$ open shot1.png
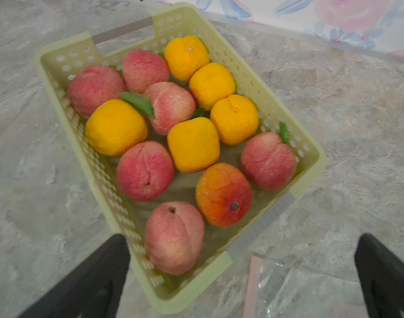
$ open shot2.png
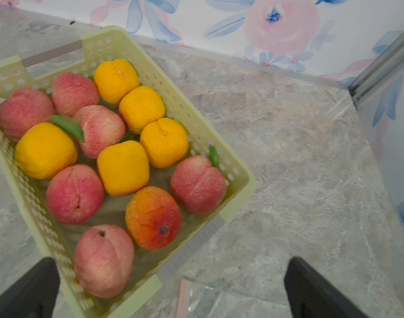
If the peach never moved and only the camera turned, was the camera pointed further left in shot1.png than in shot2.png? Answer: yes
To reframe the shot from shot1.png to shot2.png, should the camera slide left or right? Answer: right
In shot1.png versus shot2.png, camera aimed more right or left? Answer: left
